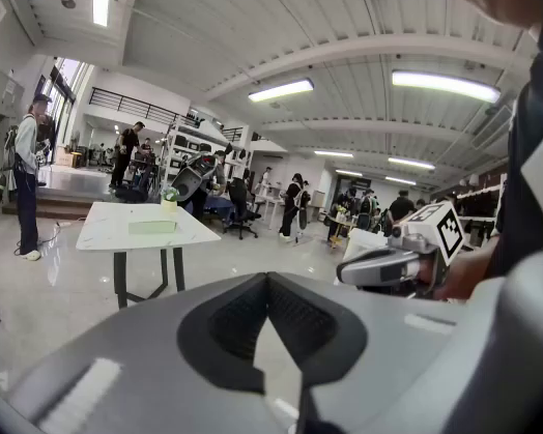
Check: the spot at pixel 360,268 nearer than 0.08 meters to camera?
No.
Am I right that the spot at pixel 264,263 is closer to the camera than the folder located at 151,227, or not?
No.
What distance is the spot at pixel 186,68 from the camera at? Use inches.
Approx. 72.6 inches.
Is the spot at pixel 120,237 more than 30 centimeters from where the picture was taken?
Yes.
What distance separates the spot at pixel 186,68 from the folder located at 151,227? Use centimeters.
Approx. 312.4 centimeters.
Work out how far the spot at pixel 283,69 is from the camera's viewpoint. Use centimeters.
Approx. 159.3 centimeters.
